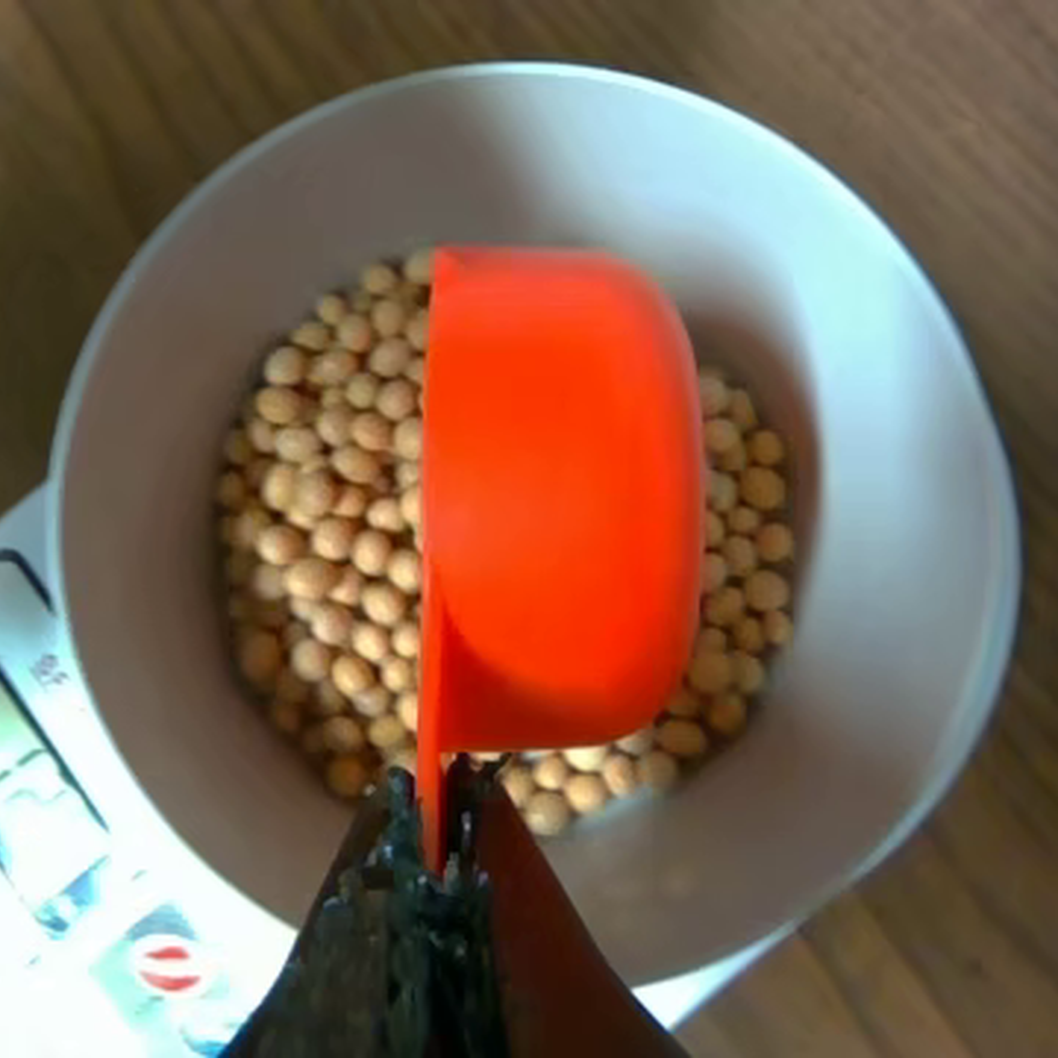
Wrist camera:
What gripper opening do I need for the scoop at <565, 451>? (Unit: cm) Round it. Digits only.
3
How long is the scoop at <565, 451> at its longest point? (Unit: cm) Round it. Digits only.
5
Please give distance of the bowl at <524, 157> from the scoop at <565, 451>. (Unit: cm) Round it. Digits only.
7
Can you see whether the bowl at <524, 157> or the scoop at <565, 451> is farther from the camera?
bowl
